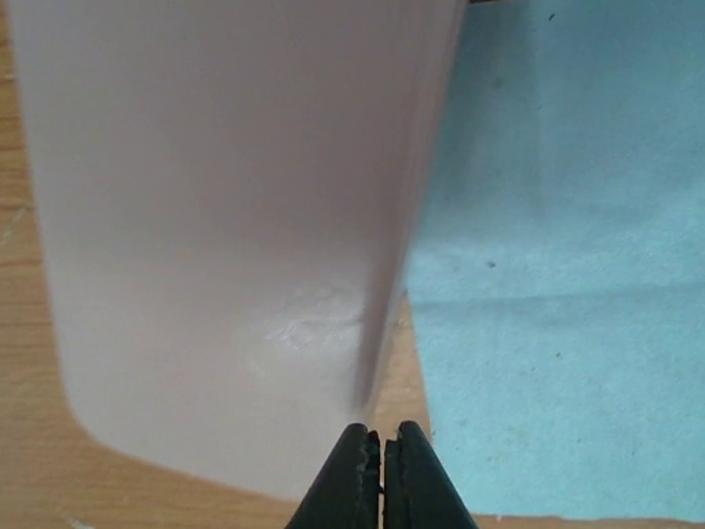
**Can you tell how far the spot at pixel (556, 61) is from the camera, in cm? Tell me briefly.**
About 9.7 centimetres.

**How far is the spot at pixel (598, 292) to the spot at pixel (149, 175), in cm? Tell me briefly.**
Best guess: 10.6 centimetres.

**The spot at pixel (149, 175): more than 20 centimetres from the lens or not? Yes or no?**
no

